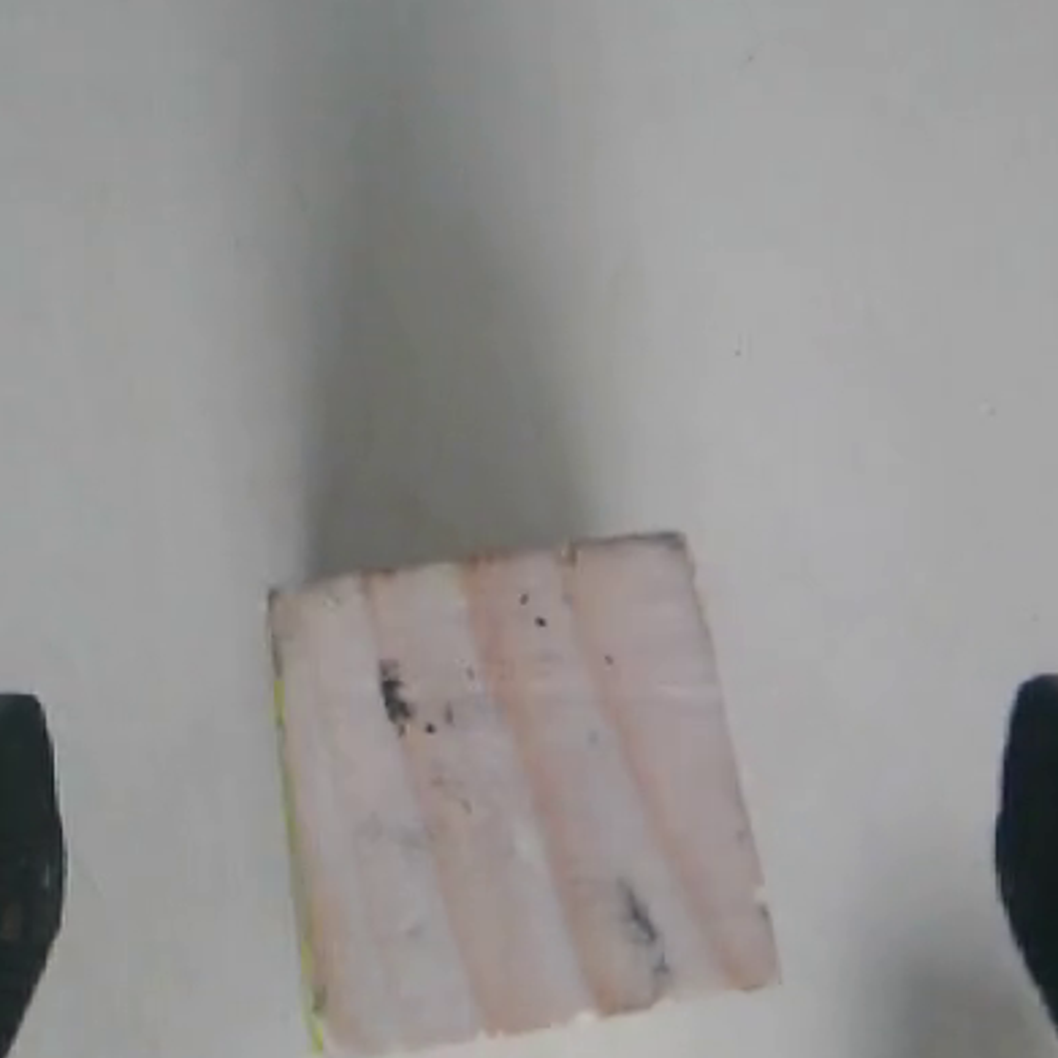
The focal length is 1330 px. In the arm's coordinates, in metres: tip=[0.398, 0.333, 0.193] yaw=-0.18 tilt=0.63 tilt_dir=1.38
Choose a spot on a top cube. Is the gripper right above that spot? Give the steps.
Top cube: pixel (522, 788)
Going straight down, the gripper lands at: (521, 789)
Error right in the image ≈ 0.001 m
Error up in the image ≈ 0.000 m
Image right, in the arm's axes = (cos(yaw), sin(yaw)) = (cos(-0.18), sin(-0.18)) = (0.984, -0.179)
Image up, in the arm's axes = (-sin(yaw), cos(yaw)) = (0.179, 0.984)
Move = error right * image right + error up * image up = 0.001 * (0.984, -0.179) + 0.000 * (0.179, 0.984) = (0.001, 0.000) m
Target = tip + move = (0.398, 0.333) + (0.001, 0.000) = (0.399, 0.333) m
Distance to move = sqrt(0.001^2 + 0.000^2) = 0.001 m
Lined up (within 0.02 m)? 0.001 < 0.02, so yes
